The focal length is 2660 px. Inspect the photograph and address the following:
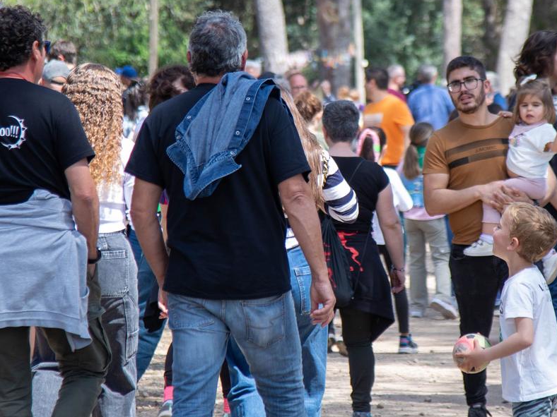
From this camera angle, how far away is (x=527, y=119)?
13335 mm

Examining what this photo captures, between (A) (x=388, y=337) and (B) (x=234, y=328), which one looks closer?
(B) (x=234, y=328)

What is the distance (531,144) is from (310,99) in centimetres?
342

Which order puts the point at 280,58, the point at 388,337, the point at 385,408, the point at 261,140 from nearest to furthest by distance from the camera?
1. the point at 261,140
2. the point at 385,408
3. the point at 388,337
4. the point at 280,58

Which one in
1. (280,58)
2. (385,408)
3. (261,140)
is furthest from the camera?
(280,58)

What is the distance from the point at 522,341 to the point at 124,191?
10.1 feet

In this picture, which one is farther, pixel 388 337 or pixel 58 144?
pixel 388 337

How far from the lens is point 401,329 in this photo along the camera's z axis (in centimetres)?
1894

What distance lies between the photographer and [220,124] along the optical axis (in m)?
8.96

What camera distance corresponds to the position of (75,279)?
30.2ft

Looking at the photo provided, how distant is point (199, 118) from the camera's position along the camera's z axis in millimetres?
9041

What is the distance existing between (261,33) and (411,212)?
26600mm

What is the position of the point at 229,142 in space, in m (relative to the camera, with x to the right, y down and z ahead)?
(-0.16, -0.22, 8.92)

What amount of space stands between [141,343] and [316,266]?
16.4 feet

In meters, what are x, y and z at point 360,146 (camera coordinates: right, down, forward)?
(0.67, -0.50, 21.58)

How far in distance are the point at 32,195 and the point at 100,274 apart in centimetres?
130

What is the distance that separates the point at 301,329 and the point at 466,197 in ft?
8.61

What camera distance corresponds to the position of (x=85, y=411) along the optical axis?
31.5 feet

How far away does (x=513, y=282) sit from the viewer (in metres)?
9.45

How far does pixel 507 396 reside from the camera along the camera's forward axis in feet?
31.1

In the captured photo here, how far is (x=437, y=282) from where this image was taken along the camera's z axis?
22234mm

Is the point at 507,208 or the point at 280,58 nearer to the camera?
the point at 507,208

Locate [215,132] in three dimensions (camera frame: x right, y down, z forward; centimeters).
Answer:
(-21, -26, 897)
